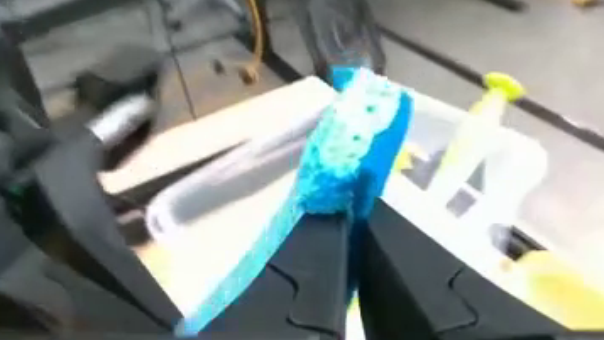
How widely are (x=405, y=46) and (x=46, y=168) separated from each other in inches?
104.29

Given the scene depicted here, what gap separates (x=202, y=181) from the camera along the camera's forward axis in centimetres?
41.9

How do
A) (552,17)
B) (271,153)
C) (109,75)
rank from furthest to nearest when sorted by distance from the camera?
(552,17), (271,153), (109,75)

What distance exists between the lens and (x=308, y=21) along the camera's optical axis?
6.851 feet

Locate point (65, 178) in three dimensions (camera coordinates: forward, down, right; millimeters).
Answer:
(181, 3, -78)

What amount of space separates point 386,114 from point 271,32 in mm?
2894

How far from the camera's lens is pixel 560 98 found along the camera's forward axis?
7.152 ft

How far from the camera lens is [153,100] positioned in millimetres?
245

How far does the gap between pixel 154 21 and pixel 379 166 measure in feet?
11.03

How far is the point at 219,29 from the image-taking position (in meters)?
3.04

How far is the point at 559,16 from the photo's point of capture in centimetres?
275.9

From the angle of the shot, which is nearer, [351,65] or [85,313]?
[85,313]

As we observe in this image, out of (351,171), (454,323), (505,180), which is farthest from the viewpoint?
(505,180)

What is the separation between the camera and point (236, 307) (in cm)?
6.6

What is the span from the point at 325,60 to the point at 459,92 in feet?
2.17

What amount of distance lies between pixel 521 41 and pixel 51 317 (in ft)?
9.08

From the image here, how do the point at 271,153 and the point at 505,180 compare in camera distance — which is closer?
the point at 505,180

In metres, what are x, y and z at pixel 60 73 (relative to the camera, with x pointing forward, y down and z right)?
(2.761, -0.493, -1.232)

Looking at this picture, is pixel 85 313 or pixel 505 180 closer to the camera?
pixel 85 313

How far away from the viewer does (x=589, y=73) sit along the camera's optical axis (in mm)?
2298

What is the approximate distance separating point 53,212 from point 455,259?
140mm

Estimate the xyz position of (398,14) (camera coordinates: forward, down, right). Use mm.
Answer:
(3010, -873, 541)

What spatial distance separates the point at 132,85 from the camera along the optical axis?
0.23 meters
